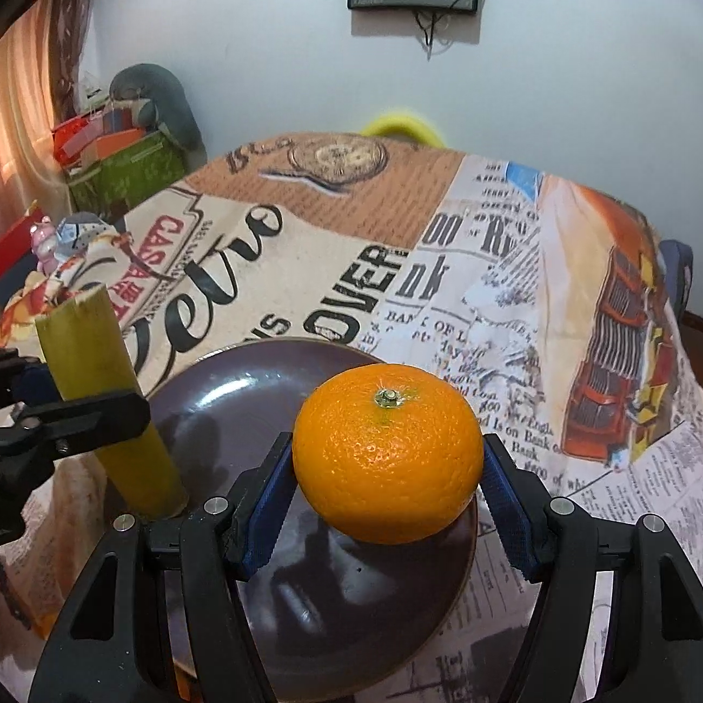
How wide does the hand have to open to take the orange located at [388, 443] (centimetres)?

5.7 centimetres

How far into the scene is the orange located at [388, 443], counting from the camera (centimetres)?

8.8 centimetres

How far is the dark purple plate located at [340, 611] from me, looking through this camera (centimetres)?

11.8 centimetres

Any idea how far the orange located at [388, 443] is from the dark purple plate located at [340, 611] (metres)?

0.099 metres

